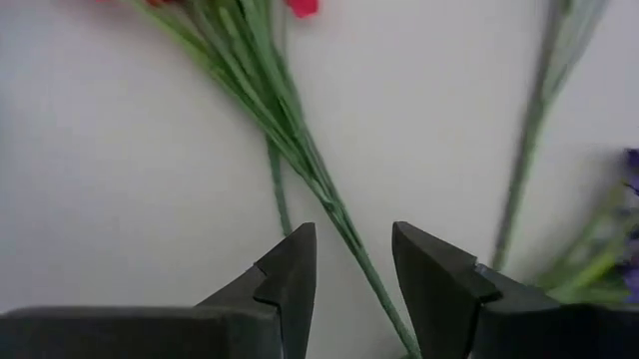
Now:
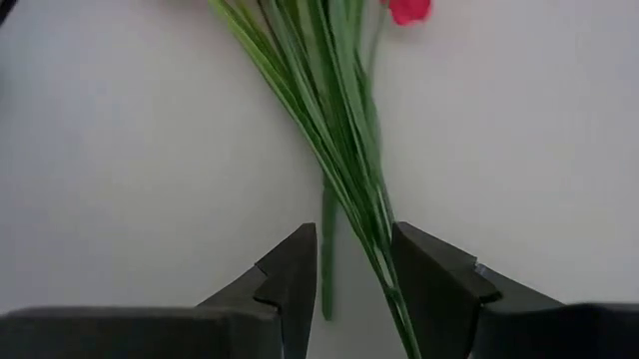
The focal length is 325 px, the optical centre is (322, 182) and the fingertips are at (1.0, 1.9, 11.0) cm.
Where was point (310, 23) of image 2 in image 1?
[232, 25]
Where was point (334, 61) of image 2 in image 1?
[257, 52]
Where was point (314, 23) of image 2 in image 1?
[235, 24]
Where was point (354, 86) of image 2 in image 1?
[277, 69]
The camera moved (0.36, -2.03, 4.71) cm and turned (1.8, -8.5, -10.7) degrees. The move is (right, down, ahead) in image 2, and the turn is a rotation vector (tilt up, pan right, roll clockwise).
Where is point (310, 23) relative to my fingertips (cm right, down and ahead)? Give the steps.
Same point in image 1: (232, 25)
Lens distortion: small
Corrected for the turn = (232, 25) rotated by (-1.8, 8.5, 10.7) degrees = (311, 32)
Disparity in y = 32 - 23 = 9 px, too small to triangulate
Estimated depth ≈ 14.2 cm
Right of the camera = (x - centre x) · depth / focal length = (310 - 322) · 14.2 / 325 = -0.5 cm
Down from the camera = (y - centre y) · depth / focal length = (23 - 182) · 14.2 / 325 = -6.9 cm
From the fingertips = (right, down, depth) - fingertips = (-0.5, -6.9, 14.2) - (1.0, 1.9, 11.0) = (-1.5, -8.8, 3.2) cm
Between the fingers? no
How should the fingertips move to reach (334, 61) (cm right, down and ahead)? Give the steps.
Same point in image 1: (257, 52)
Lens distortion: small
Corrected for the turn = (257, 52) rotated by (-1.8, 8.5, 10.7) degrees = (330, 60)
Disparity in x = 330 - 334 = -4 px, too small to triangulate
Estimated depth ≈ 13.8 cm
Right of the camera = (x - centre x) · depth / focal length = (334 - 322) · 13.8 / 325 = 0.5 cm
Down from the camera = (y - centre y) · depth / focal length = (61 - 182) · 13.8 / 325 = -5.1 cm
From the fingertips = (right, down, depth) - fingertips = (0.5, -5.1, 13.8) - (1.0, 1.9, 11.0) = (-0.5, -7.0, 2.8) cm
Between the fingers? no
